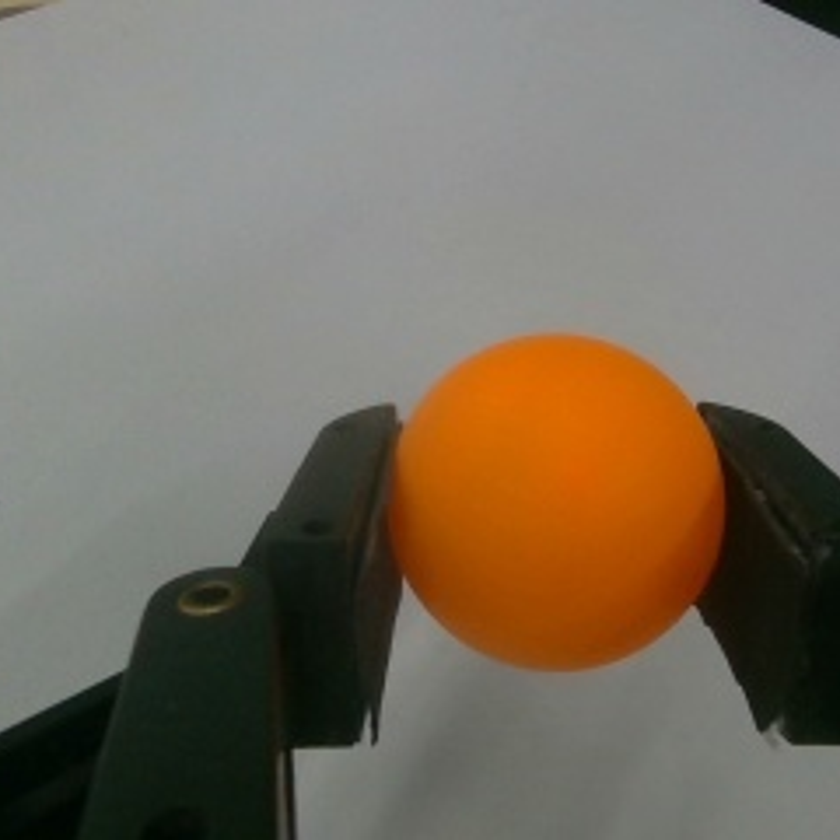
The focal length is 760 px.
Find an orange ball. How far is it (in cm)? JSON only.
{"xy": [558, 491], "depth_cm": 6.7}
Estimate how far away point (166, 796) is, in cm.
4.8
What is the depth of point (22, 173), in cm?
21.5
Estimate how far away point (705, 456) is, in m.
0.077
